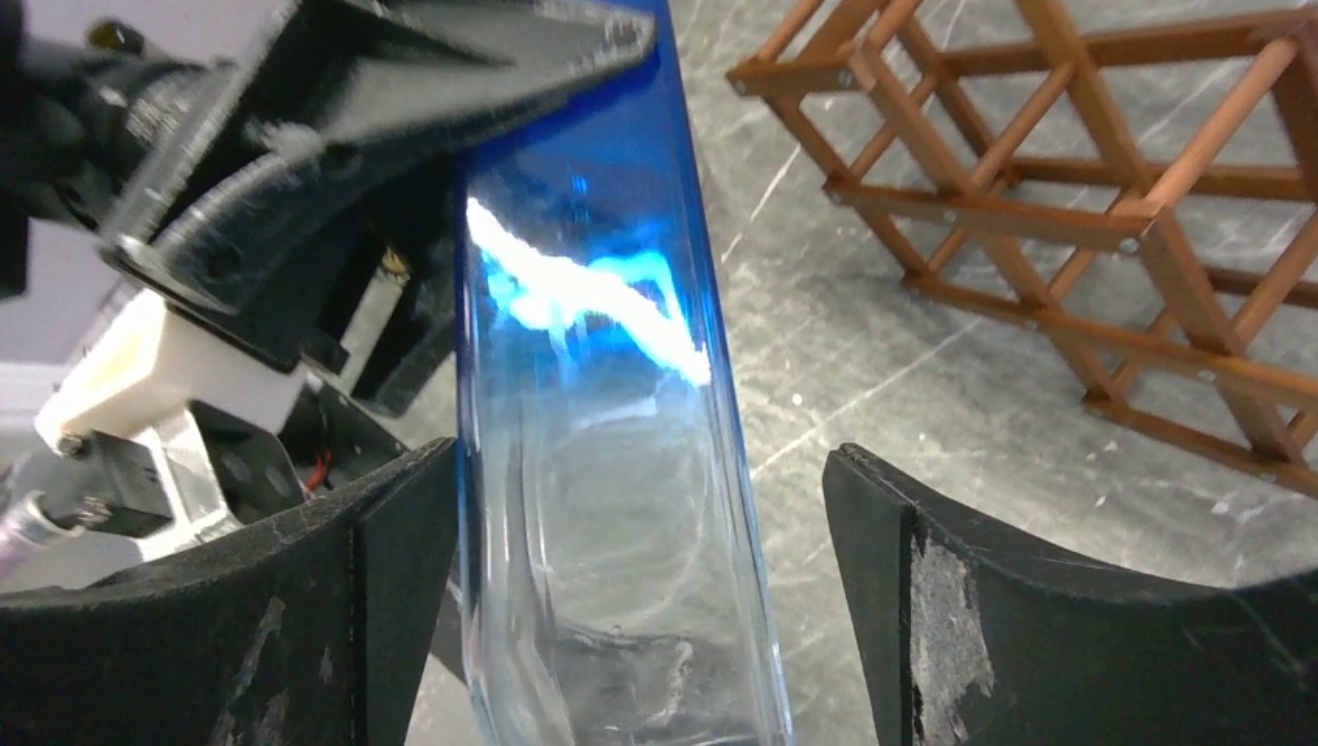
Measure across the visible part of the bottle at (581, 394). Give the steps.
Physical size ≈ 6.0 cm
Edges: (459, 415), (730, 369)
Size in the image = sqrt((730 - 459)^2 + (415 - 369)^2) = 275 px
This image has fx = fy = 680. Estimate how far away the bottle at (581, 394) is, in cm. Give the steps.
Depth = focal length * physical size / size in the image = 680 * 6.0 / 275 = 14.8 cm
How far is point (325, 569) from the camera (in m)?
0.09
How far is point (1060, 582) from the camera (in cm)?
6.7
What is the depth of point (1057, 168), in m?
0.49
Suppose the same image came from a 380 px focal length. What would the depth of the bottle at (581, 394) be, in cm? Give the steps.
Depth = focal length * physical size / size in the image = 380 * 6.0 / 275 = 8.3 cm
